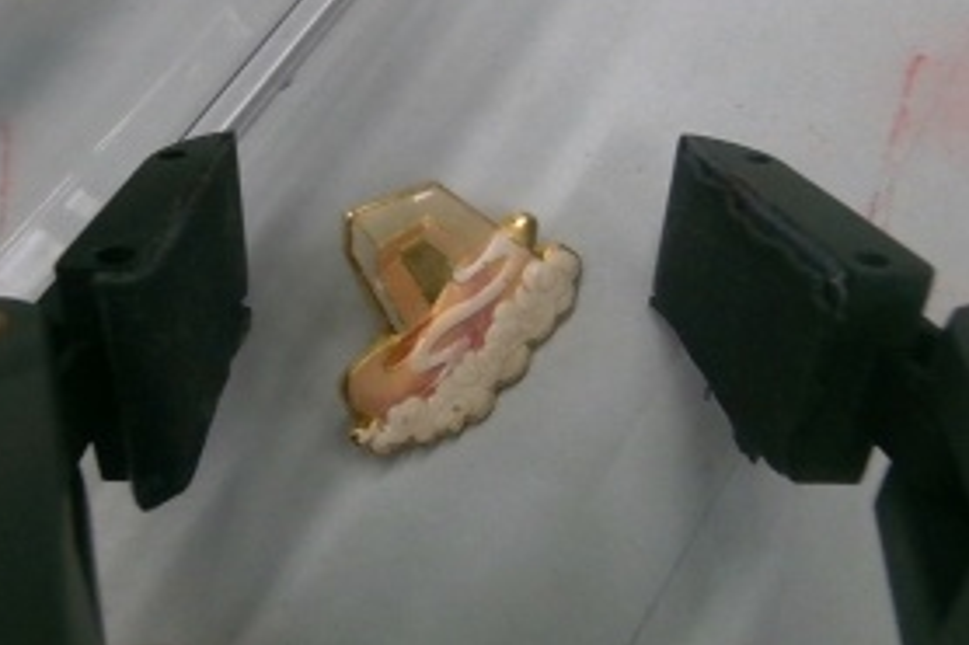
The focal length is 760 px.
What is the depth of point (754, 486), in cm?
9.9
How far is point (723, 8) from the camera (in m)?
0.120
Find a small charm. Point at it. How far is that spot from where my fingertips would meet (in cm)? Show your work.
Where the fingertips would meet: pixel (438, 229), depth: about 10.8 cm
Small charm: pixel (472, 287), depth: about 10.0 cm
Forward = object depth - fingertip depth = 10.0 - 10.8 = -0.8 cm
Right of the fingertips: about 0.4 cm
Down from the fingertips: about 0.8 cm
Total distance = sqrt(forward^2 + right^2 + down^2) = sqrt((-0.8)^2 + 0.4^2 + 0.8^2) = 1.2 cm
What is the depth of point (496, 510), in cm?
10.0
